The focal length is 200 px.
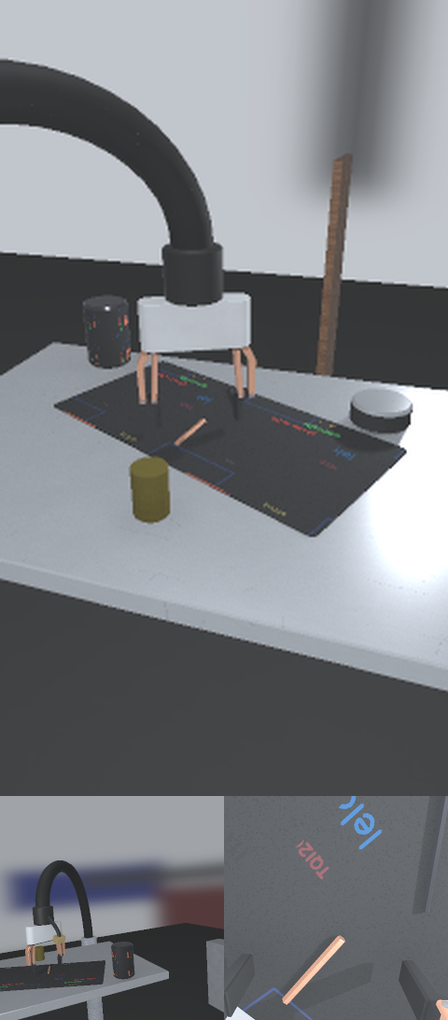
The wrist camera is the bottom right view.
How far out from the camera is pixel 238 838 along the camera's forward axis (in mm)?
115

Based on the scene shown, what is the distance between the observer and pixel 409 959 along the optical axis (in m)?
0.15

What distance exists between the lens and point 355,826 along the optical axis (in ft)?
0.38

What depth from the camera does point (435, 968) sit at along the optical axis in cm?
15.4

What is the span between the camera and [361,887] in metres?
0.13

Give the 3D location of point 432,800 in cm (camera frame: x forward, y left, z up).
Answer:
(11.2, -5.4, 6.0)

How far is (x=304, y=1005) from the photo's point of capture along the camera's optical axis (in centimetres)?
16.4

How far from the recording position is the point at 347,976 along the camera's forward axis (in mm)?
155

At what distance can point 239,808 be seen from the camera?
11.0 centimetres

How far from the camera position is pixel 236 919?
13.4 centimetres

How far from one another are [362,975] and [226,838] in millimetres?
135

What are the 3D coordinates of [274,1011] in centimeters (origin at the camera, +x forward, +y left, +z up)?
(16.6, 5.4, -8.9)

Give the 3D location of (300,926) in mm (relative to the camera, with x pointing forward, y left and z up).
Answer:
(138, 26, -13)
